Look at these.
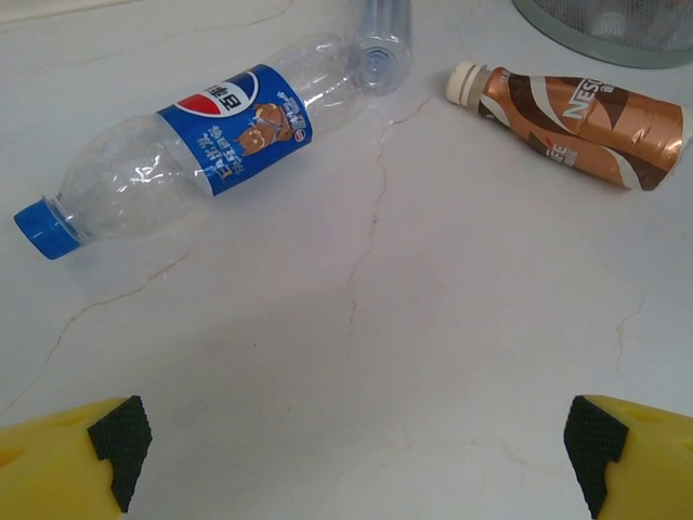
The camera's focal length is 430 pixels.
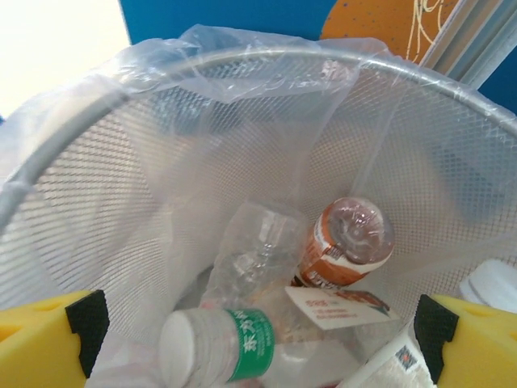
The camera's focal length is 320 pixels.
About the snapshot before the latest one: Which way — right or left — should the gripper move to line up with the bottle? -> Left
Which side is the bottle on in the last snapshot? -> Right
